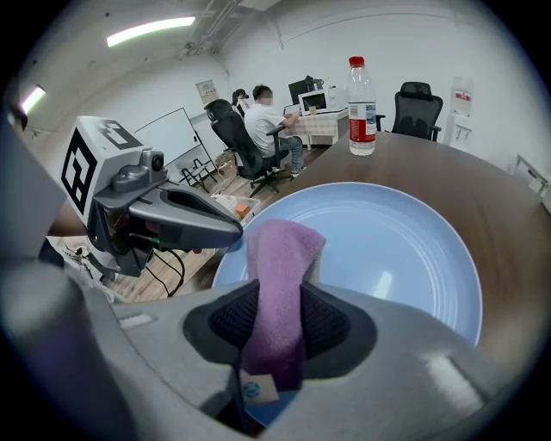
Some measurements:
Guess how far the cloth at x=280, y=258 is from the lens. Report lengths in inches. Number only. Answer: 4
Which is nearer in depth, pixel x=365, y=137 or pixel x=255, y=121? Answer: pixel x=365, y=137
Would pixel x=306, y=101 be farther from the viewpoint than pixel x=269, y=214? Answer: yep
how far away is the cloth at x=280, y=258 from pixel x=188, y=167
Report lengths in inches. Number only. Answer: 123
Order pixel x=188, y=167 and pixel x=378, y=249 by distance to the camera: which is closest? Answer: pixel x=378, y=249
